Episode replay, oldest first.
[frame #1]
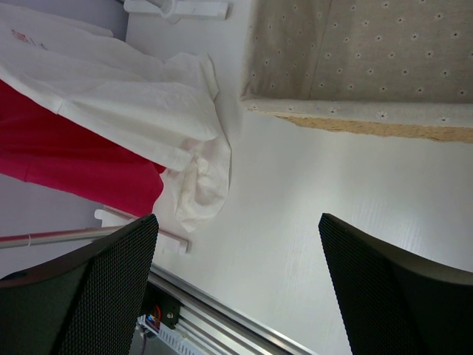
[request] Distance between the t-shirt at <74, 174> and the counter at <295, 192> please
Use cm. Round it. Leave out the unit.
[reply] 35
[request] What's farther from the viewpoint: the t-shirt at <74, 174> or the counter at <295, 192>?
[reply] counter
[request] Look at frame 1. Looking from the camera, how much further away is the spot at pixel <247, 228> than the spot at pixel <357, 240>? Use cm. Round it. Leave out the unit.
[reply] 46
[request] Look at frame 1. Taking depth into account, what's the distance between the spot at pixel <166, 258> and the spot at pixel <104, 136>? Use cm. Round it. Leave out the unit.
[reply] 40
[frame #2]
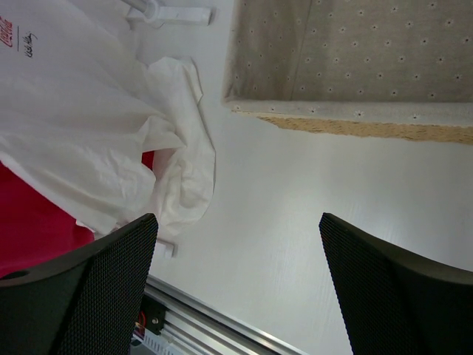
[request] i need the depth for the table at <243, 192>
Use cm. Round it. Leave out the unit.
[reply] 56
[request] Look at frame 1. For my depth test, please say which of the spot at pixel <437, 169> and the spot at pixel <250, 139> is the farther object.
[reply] spot at pixel <250, 139>
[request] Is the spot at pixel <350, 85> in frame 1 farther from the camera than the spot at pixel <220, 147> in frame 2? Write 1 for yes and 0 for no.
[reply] 0
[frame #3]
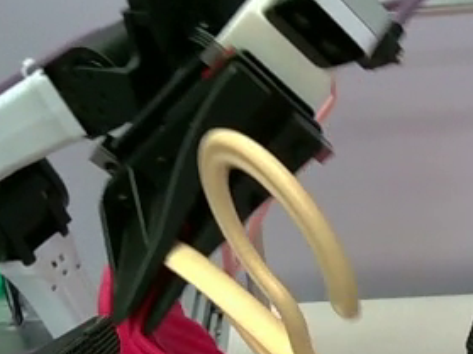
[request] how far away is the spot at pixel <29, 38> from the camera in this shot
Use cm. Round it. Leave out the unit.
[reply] 84
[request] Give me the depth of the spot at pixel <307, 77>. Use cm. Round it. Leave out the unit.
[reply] 31
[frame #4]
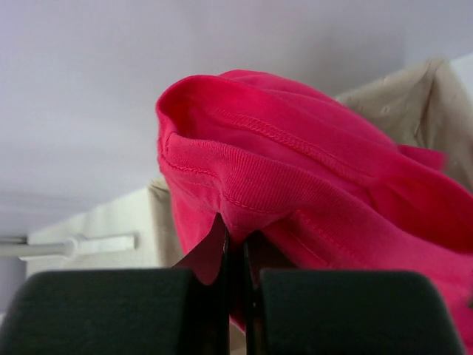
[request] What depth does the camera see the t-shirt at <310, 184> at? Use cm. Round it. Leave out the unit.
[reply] 11
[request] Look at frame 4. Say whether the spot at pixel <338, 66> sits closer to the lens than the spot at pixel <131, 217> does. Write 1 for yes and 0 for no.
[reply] 1
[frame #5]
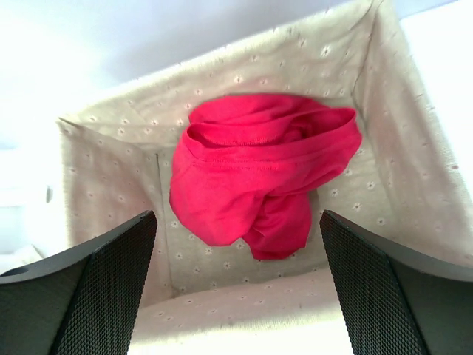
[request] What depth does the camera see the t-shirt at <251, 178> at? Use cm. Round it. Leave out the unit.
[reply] 33
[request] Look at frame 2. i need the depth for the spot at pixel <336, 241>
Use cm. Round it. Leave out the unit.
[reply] 12
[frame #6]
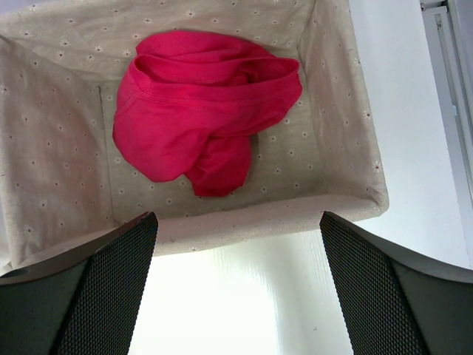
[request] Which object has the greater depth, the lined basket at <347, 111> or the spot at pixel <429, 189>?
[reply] spot at pixel <429, 189>
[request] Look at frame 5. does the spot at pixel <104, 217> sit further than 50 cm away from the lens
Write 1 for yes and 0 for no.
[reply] 0
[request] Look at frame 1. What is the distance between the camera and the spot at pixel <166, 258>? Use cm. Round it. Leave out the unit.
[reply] 69
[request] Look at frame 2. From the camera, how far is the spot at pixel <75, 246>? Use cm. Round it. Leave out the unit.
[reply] 48
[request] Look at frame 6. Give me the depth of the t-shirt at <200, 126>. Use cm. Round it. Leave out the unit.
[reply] 35
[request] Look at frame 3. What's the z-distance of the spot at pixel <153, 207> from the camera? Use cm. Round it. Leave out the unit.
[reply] 31
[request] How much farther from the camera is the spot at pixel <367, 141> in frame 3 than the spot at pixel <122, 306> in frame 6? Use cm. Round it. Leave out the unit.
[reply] 77
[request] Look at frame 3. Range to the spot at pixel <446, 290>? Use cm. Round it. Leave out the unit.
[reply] 101
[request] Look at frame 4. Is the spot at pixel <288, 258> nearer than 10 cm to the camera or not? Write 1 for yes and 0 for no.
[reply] 1
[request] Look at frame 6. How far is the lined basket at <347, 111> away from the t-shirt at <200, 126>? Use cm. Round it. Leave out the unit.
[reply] 17
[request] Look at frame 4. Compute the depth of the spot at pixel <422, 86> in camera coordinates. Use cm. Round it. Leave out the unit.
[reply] 28
